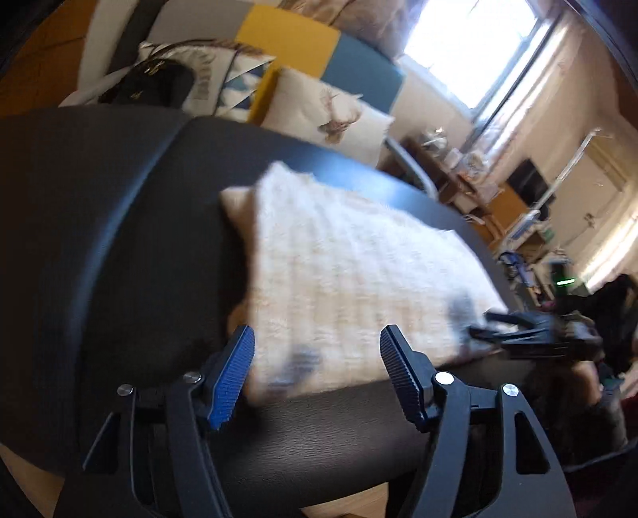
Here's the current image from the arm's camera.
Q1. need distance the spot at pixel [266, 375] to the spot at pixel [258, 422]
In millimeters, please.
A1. 39

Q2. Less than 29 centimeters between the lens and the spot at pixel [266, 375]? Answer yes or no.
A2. Yes.

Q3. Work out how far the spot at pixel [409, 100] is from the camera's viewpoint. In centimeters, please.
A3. 113.9

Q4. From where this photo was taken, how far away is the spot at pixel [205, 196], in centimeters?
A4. 24.4

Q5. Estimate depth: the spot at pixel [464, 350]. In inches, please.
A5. 8.8

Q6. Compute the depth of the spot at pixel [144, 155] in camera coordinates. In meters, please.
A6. 0.239

